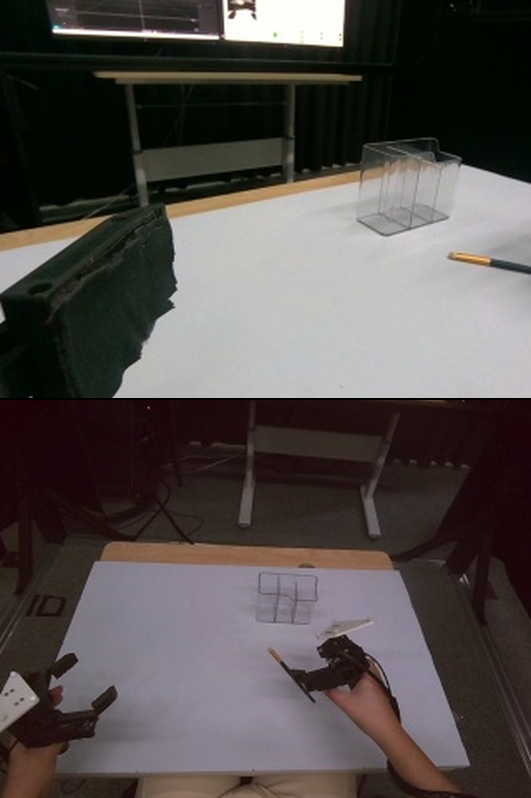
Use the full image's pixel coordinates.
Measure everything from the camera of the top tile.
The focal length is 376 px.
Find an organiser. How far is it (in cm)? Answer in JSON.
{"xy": [407, 185], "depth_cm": 45.0}
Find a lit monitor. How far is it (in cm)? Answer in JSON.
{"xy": [195, 18], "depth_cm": 164.9}
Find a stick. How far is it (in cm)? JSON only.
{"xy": [488, 262], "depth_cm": 40.6}
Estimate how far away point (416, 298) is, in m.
0.345
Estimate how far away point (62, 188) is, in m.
1.920
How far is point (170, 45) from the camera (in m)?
1.668
